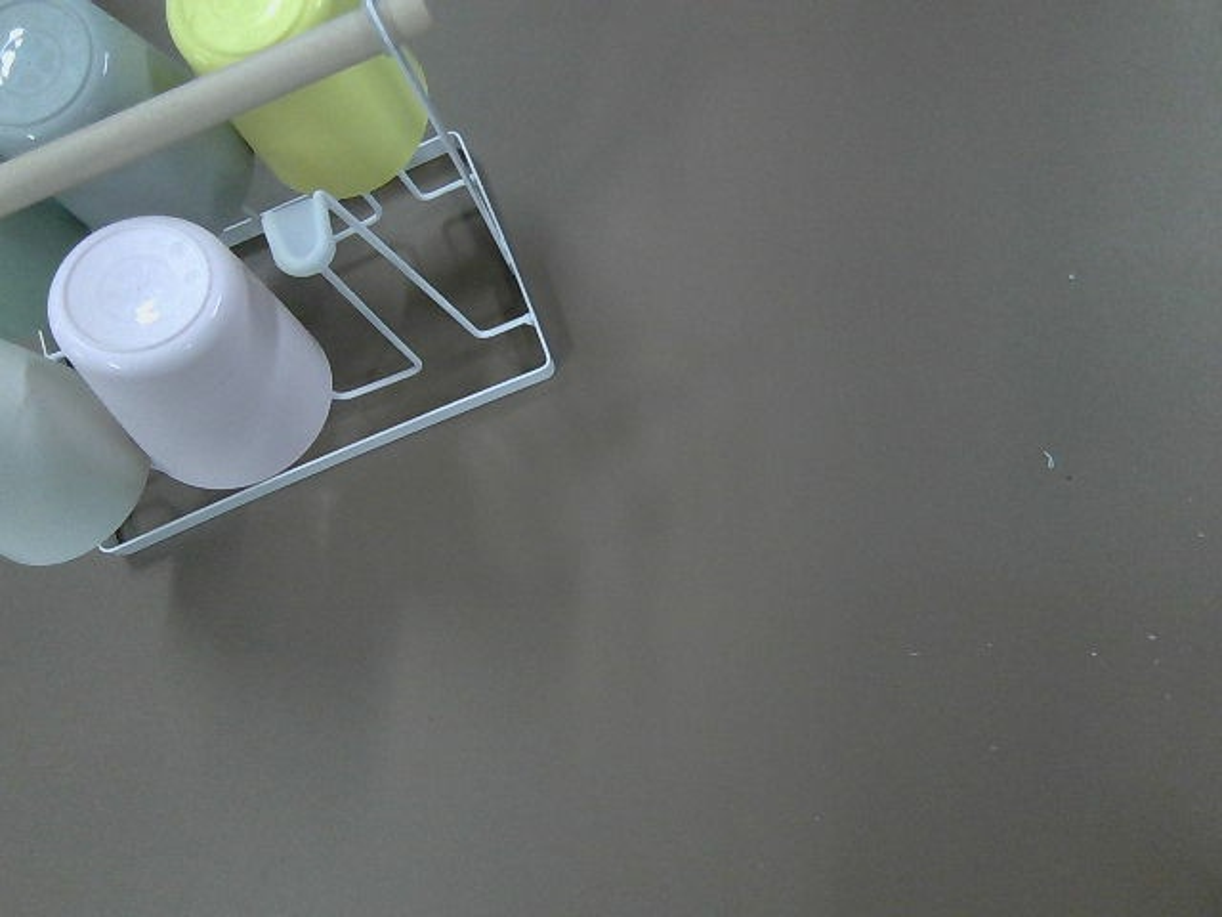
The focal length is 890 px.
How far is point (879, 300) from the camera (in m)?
0.41
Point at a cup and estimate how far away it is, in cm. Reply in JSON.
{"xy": [176, 335], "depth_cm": 26.4}
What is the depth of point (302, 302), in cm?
43.5
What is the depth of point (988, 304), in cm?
40.5
